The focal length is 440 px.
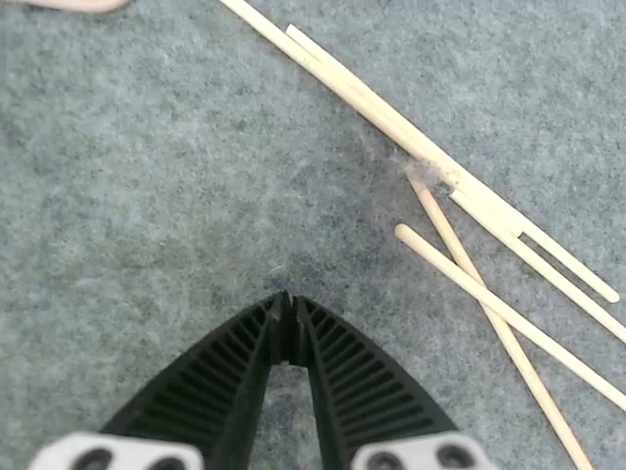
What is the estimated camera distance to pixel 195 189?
0.15m

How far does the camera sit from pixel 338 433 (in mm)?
81

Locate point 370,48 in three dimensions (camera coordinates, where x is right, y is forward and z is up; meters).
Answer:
(0.021, 0.193, 0.082)

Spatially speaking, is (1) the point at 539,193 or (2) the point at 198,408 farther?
(1) the point at 539,193

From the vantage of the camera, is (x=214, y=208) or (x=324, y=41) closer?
(x=214, y=208)

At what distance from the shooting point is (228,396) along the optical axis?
90mm

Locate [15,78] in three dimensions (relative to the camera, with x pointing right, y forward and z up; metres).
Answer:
(-0.099, 0.142, 0.050)

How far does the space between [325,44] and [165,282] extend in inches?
4.57

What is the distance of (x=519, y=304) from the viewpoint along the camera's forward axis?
19.4cm

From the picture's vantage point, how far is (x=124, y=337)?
0.14 m

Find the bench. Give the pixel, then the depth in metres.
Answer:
(147, 146), 0.153 metres

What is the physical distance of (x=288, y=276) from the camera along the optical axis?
0.523 ft

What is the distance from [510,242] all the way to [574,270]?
1.55 inches

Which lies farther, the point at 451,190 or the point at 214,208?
the point at 451,190

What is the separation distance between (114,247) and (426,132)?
13.3 cm

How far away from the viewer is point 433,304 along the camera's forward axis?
179 millimetres

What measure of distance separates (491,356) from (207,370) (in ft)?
0.43

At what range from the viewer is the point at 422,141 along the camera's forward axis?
0.613ft
